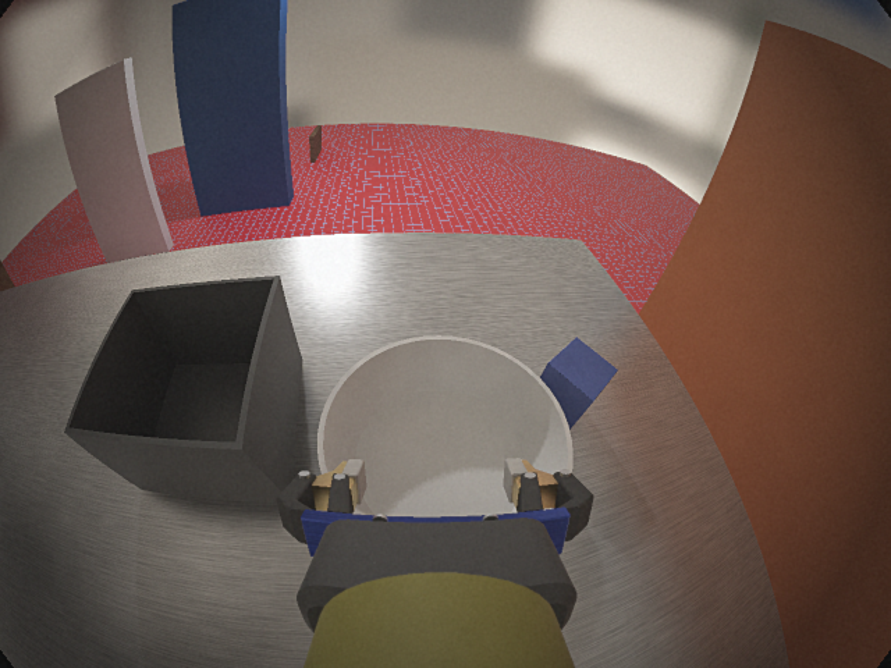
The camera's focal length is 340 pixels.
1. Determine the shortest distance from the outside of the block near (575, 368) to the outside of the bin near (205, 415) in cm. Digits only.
17
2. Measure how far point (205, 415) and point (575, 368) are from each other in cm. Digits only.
27
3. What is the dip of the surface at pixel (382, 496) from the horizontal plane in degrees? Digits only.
0
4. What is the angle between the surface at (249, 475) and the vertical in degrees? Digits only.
0
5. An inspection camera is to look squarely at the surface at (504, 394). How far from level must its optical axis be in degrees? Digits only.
23
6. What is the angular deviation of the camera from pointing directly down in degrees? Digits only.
44
